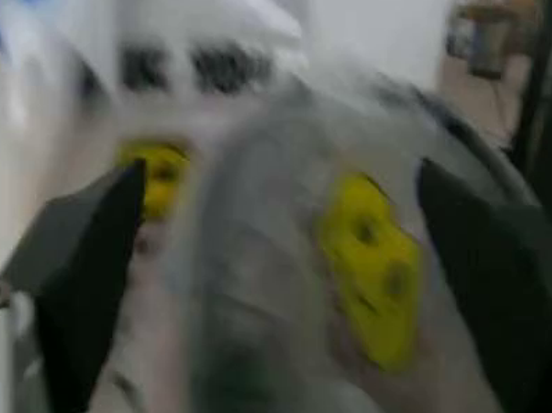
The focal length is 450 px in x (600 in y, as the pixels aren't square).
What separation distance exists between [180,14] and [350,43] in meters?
0.265

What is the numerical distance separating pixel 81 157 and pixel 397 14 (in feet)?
1.565

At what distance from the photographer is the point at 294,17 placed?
45.5 cm

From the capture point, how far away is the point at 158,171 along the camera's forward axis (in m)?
0.436

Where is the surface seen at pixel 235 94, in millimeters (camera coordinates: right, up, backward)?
(-41, 84, -446)

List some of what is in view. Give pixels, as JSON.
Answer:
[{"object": "bagged bin", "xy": [357, 266]}]

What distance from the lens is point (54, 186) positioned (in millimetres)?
327

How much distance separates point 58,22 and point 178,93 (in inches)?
5.62

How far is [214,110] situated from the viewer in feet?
1.450

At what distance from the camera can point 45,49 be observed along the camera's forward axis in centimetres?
29.2

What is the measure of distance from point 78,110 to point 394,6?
0.468m

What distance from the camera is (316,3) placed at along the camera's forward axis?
541 millimetres

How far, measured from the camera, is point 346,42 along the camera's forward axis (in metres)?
0.590

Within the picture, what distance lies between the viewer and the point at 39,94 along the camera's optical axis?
0.969ft

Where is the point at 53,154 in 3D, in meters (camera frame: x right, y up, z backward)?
(-0.162, 0.028, -0.315)
